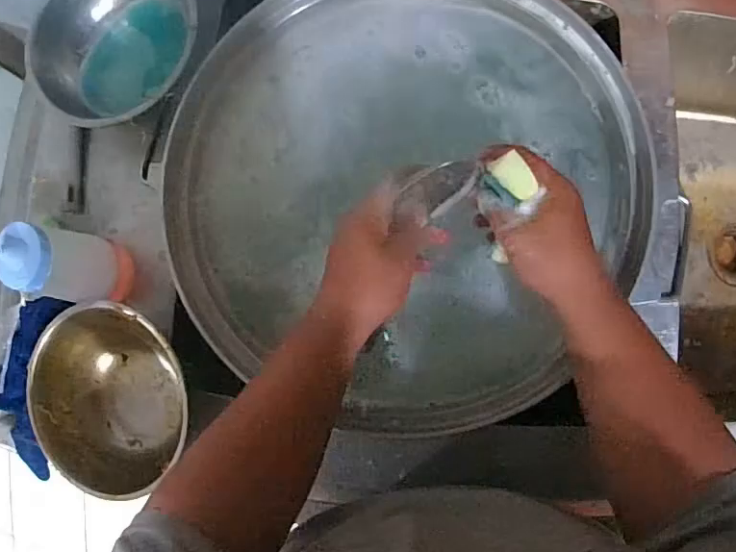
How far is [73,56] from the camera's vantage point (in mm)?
593

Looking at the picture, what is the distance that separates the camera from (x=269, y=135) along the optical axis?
0.59 m

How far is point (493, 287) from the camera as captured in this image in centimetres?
55.9

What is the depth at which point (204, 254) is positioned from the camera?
0.59m

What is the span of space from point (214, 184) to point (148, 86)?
5.66 inches

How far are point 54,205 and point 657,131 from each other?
2.218ft

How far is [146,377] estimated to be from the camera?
0.59m

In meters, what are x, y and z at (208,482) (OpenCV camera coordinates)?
(-0.109, 0.143, 0.375)

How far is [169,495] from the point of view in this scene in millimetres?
374

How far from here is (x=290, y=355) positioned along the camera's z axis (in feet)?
1.42

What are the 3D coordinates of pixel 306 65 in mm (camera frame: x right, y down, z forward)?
(-67, -220, 592)

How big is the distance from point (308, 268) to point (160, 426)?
238 millimetres

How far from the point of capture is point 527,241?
442 millimetres

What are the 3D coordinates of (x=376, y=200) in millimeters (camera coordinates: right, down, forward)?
(6, -59, 462)

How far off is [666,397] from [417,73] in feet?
1.31

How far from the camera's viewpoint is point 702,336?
30.81 inches
